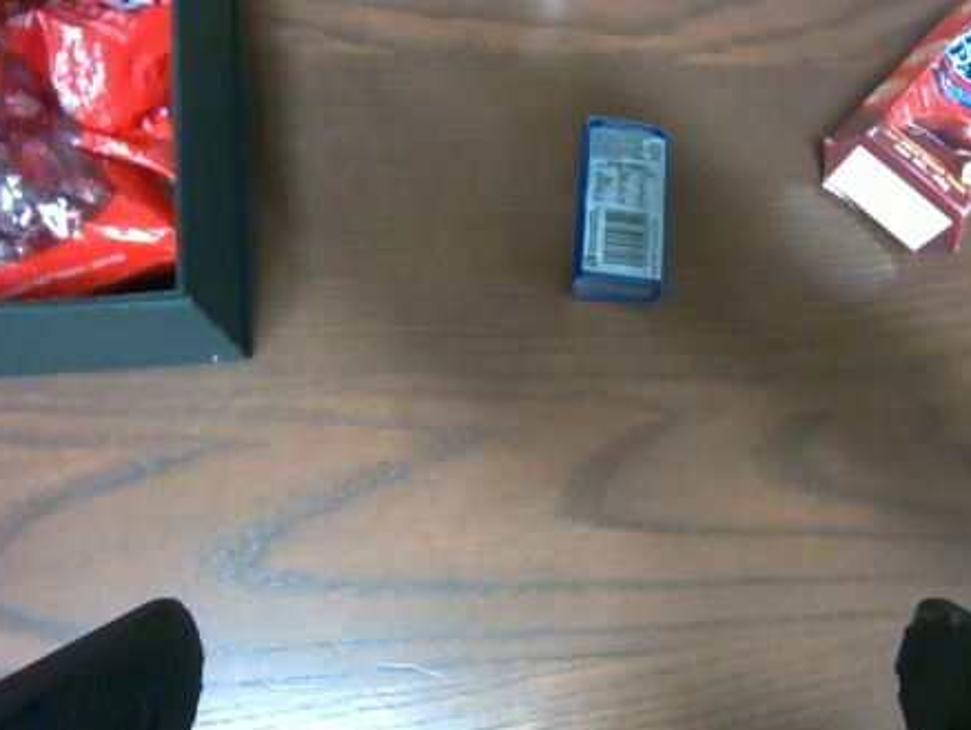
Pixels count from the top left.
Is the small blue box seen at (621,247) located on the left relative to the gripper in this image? Nope.
